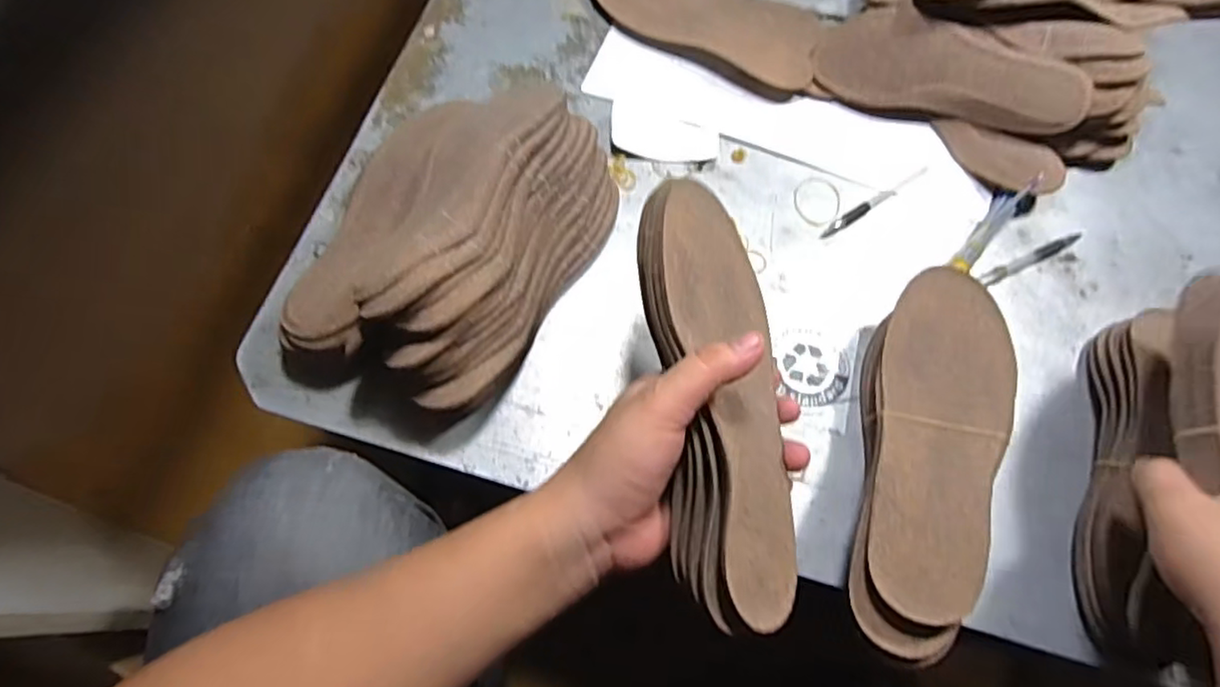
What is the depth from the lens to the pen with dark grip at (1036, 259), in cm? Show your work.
Opposite edges: (980, 283), (1082, 234)
True size parallel to the image plane ≈ 10.0 cm
Apparent size = √((1082 − 980)² + (283 − 234)²) = 113 px
Focal length ≈ 640 px
Depth = focal length × true size ÷ apparent size = 640 × 10.0 ÷ 113 = 56.6 cm
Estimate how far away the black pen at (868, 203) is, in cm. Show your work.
Opposite edges: (819, 237), (927, 166)
True size parallel to the image plane ≈ 11.7 cm
Apparent size = √((927 − 819)² + (237 − 166)²) = 129 px
Depth = focal length × true size ÷ apparent size = 640 × 11.7 ÷ 129 = 58.0 cm
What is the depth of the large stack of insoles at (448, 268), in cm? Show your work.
Opposite edges: (554, 87), (388, 368)
True size parallel to the image plane ≈ 24.9 cm
Apparent size = √((554 − 388)² + (368 − 87)²) = 326 px
Depth = focal length × true size ÷ apparent size = 640 × 24.9 ÷ 326 = 48.9 cm
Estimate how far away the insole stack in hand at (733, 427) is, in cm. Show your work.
Opposite edges: (693, 178), (742, 631)
True size parallel to the image plane ≈ 27.4 cm
Apparent size = √((742 − 693)² + (631 − 178)²) = 456 px
Depth = focal length × true size ÷ apparent size = 640 × 27.4 ÷ 456 = 38.5 cm
